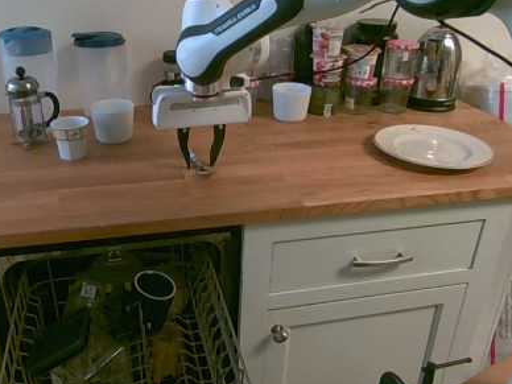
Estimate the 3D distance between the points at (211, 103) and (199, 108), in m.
0.026
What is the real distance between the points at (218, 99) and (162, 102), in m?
0.112
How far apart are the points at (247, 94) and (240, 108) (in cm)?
3.4
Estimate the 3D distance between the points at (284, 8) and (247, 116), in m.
0.357
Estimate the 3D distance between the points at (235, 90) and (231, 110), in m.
0.045
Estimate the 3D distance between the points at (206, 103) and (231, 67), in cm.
17.4
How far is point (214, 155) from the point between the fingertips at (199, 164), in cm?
3.8
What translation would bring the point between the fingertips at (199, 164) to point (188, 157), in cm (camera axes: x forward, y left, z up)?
-2.7, 2.5, 1.3
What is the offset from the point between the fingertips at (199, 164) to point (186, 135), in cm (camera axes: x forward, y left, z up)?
-5.2, 2.7, 5.8
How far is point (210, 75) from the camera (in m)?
0.854
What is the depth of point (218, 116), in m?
1.059
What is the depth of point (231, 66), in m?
0.874
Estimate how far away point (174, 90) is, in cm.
102.3
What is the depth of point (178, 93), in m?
1.016
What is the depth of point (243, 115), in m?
1.072
